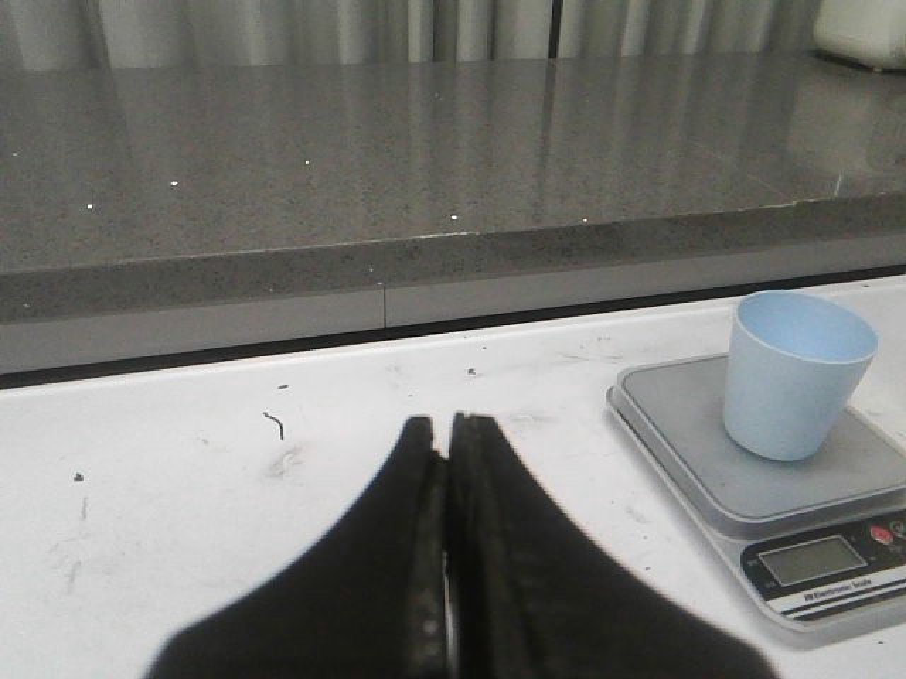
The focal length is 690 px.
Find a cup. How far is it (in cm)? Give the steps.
Position in the image: (769, 375)
Edge pixels: (746, 449), (822, 298)
Span in pixels = sqrt((822 - 746)**2 + (449 - 298)**2) = 169 px
Actual span ~ 10.1 cm
Depth = focal length * actual span / span in pixels = 690 * 10.1 / 169 = 41.2 cm
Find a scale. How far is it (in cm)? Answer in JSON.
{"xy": [810, 531], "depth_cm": 39.2}
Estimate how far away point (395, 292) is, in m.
0.57
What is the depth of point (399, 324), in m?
0.59
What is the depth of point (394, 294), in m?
0.57
